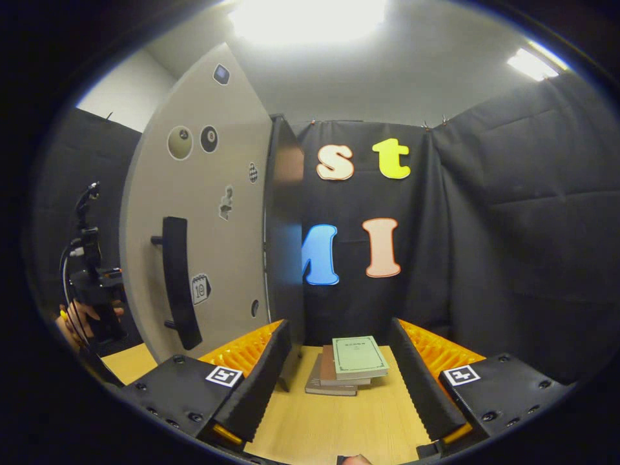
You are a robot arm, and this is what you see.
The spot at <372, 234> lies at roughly 819 millimeters from the camera.
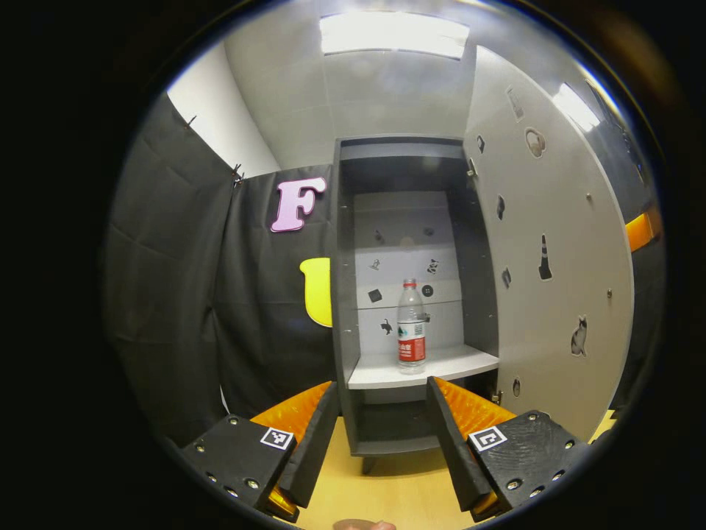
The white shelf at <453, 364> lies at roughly 477 millimeters from the camera.
